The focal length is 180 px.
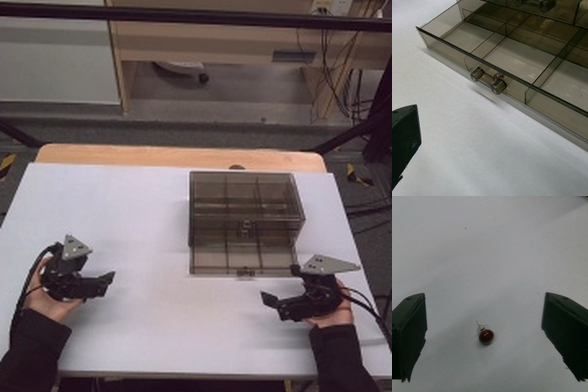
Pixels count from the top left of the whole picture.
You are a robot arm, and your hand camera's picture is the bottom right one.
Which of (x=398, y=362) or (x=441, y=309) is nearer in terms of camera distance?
(x=398, y=362)

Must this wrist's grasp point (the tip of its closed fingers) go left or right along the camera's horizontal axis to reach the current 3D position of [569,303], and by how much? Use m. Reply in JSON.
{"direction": "right", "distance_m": 0.042}

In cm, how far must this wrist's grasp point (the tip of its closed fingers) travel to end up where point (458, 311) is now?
3.6

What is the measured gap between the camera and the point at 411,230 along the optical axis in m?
0.18

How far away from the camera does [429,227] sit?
0.596 ft

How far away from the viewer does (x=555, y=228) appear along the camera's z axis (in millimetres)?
194

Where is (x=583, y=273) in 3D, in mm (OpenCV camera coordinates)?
(82, -18, 171)

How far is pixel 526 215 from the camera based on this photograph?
0.20m

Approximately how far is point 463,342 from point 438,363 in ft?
0.08

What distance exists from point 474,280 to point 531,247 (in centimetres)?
6.8

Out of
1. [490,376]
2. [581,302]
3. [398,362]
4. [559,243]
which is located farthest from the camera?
[559,243]

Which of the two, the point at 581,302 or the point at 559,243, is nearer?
the point at 581,302

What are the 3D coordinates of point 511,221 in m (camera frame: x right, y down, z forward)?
(0.022, -0.077, 0.194)

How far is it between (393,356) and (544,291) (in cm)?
13.0

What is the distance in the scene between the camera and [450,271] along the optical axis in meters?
0.16

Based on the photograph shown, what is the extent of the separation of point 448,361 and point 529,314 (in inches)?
2.88

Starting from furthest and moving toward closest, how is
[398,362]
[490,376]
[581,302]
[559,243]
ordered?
[559,243] > [581,302] > [490,376] > [398,362]

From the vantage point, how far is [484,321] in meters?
0.14

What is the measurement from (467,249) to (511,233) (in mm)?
50

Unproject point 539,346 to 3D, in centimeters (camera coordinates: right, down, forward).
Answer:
(3.6, 3.9, 13.8)

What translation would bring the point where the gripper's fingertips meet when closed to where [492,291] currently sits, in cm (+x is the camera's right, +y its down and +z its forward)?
(0.7, -1.0, 4.1)

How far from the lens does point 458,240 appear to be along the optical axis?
17.7cm

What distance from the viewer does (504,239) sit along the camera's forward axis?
7.15 inches

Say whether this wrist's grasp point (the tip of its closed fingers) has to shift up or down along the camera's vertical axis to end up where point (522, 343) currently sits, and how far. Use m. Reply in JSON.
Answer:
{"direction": "down", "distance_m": 0.030}

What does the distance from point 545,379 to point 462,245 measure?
134 millimetres

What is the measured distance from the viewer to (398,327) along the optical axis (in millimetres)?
60

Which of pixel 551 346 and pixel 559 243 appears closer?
pixel 551 346
